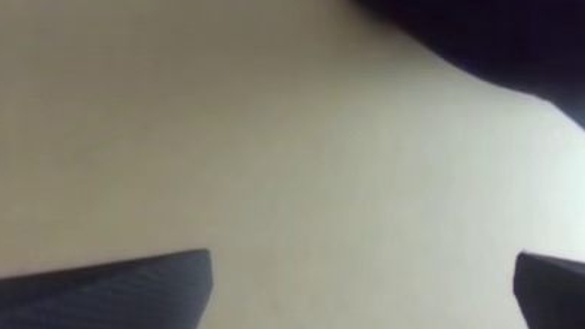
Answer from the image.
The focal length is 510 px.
Query: Need the farther of the spot at pixel 149,311 and the spot at pixel 268,89 from the camera.
Result: The spot at pixel 268,89
Query: Let me know the depth of the spot at pixel 235,85.
Result: ~26.6 cm
Query: Which sits in front relative to the camera, the spot at pixel 443,82 or the spot at pixel 49,17?
Result: The spot at pixel 49,17
Query: Is the spot at pixel 290,202 further back in the scene than the spot at pixel 97,323? Return a boolean.
Result: True
Query: Measure the straight-line distance from the spot at pixel 149,311 to the spot at pixel 97,323.
Result: ~1.6 cm
Query: distance the spot at pixel 268,89 and the spot at pixel 443,82
Result: ~11.5 cm
